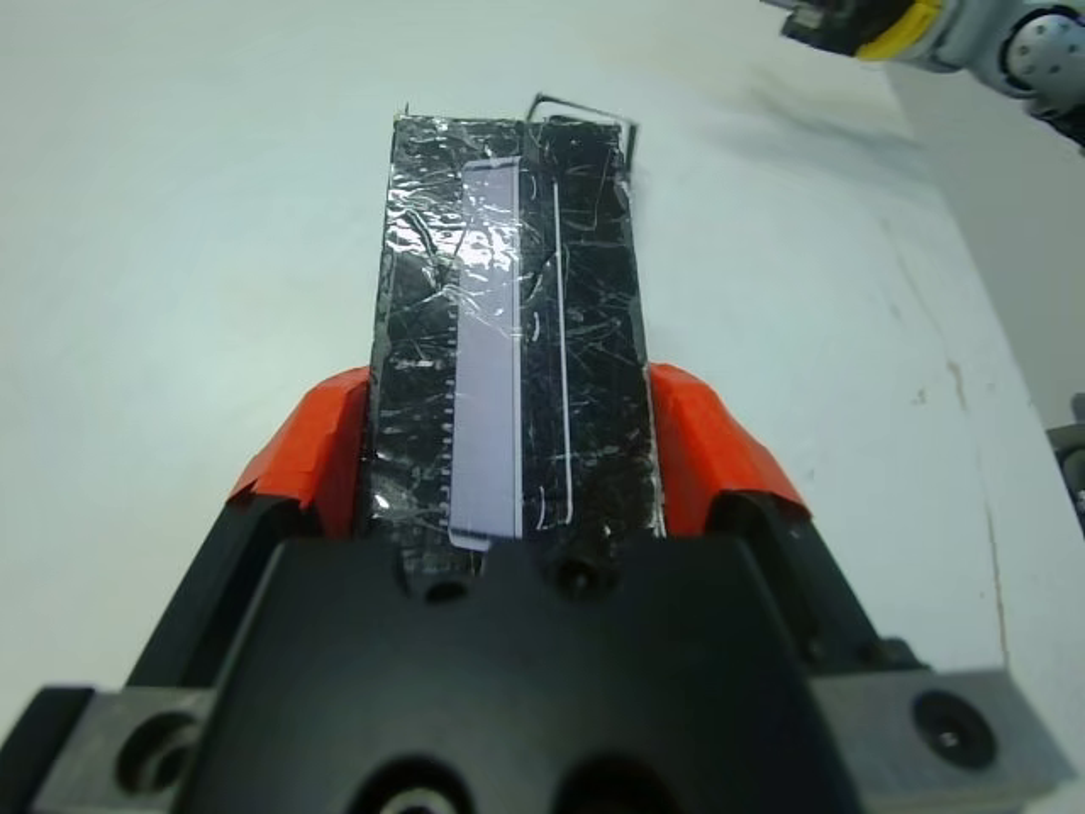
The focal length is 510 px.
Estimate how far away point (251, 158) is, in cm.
21.1
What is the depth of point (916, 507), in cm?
17.6
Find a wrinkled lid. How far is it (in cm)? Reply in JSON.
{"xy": [511, 324], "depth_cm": 11.5}
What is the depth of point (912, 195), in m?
0.310
